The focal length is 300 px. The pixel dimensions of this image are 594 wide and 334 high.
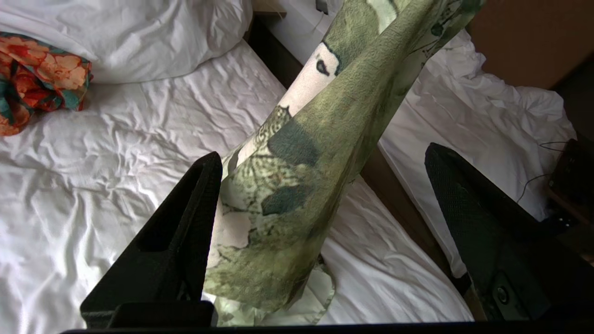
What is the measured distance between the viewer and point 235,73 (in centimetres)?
100.2

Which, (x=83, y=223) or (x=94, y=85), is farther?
(x=94, y=85)

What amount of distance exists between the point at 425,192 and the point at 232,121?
0.90 metres

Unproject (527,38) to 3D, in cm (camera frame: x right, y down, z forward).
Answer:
(161.2, -92.5, 206.0)

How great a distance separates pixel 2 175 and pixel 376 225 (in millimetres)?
814

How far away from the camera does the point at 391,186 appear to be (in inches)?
56.67

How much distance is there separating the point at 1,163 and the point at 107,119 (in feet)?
0.71

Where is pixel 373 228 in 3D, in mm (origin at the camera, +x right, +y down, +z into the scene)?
(202, 153, 784)

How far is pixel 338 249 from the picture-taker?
2.319 ft

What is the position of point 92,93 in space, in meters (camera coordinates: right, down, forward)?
(-0.518, -0.195, 0.752)

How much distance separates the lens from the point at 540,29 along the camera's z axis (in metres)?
2.01

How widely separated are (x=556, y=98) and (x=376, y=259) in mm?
1694

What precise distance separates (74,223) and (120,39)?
466 millimetres

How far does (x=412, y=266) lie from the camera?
2.467ft

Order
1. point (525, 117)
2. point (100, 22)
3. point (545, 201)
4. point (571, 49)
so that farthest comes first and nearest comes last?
point (571, 49), point (525, 117), point (545, 201), point (100, 22)

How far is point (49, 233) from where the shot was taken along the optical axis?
1.728 ft

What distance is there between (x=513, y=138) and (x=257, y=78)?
1.18 meters

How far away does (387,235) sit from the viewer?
0.78 metres

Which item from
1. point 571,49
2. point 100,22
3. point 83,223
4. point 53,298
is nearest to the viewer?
point 53,298

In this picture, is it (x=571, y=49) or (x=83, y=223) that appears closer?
(x=83, y=223)

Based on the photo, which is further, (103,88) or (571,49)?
(571,49)

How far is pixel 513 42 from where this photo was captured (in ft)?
6.92

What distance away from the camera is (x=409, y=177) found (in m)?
1.34
